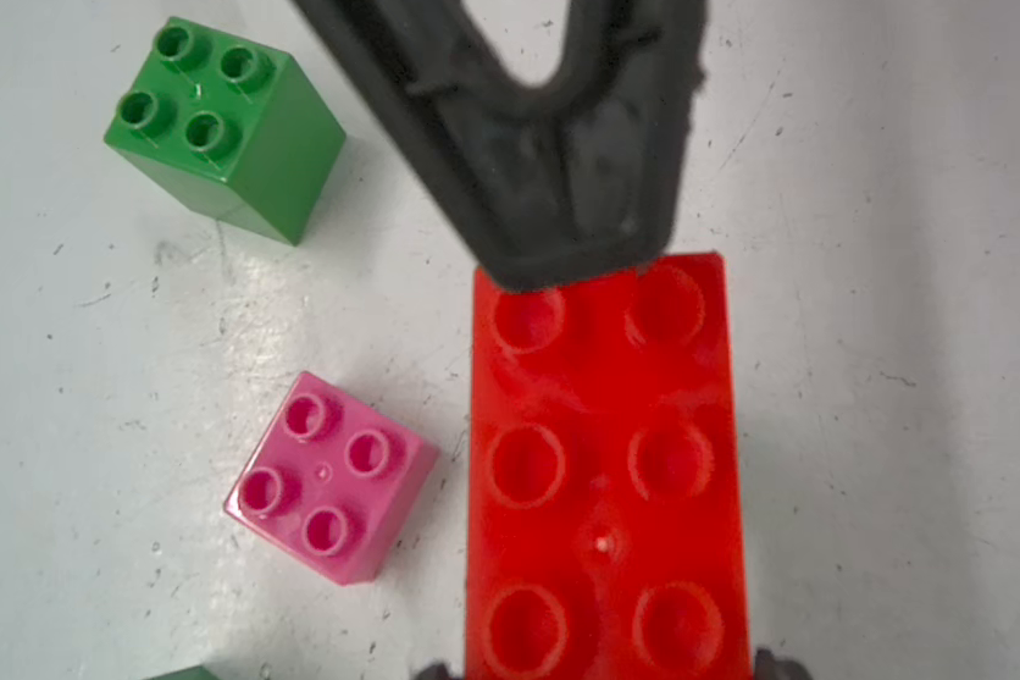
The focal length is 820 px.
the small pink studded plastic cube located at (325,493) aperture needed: 3.4 centimeters
